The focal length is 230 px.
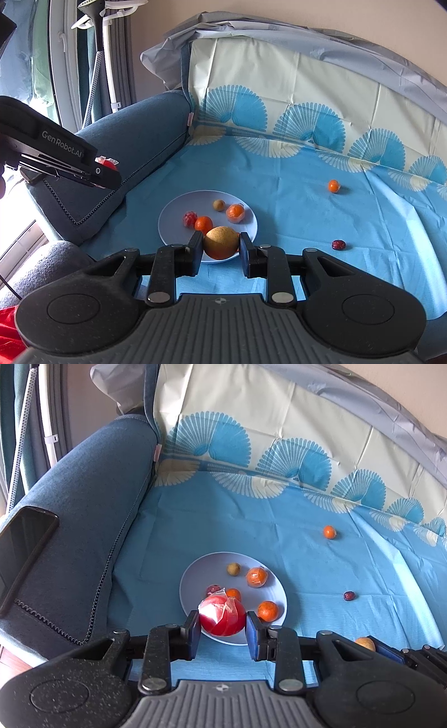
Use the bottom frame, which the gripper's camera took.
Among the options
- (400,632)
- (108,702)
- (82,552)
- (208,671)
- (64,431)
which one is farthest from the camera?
(64,431)

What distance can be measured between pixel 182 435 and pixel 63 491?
438 mm

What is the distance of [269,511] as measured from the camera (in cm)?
64.4

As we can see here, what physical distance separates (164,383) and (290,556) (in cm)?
60.8

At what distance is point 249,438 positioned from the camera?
66.1 centimetres

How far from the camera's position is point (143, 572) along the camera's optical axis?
42.0 cm

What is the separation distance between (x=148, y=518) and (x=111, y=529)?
0.157m

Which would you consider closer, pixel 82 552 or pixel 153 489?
pixel 82 552

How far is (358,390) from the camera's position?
541mm

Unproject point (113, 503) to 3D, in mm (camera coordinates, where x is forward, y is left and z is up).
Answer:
(405, 208, 83)

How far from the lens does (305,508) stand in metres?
0.697

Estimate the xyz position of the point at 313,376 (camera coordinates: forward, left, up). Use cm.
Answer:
(51.9, -26.5, 50.9)

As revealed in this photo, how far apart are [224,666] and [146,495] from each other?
1.575 feet

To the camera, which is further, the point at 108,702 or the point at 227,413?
the point at 227,413

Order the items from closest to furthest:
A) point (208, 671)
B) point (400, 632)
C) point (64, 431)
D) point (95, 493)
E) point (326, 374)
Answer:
1. point (208, 671)
2. point (95, 493)
3. point (400, 632)
4. point (326, 374)
5. point (64, 431)

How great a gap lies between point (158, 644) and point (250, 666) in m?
0.306

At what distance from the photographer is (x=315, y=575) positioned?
51.2 centimetres

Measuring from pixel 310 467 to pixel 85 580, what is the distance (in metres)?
0.720

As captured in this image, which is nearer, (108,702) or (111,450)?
(108,702)

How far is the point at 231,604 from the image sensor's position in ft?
0.468

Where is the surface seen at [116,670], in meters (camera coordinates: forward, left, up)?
(0.066, 0.037, -0.042)

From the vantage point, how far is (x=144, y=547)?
0.469 meters

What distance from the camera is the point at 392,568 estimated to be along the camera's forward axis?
1.926 ft
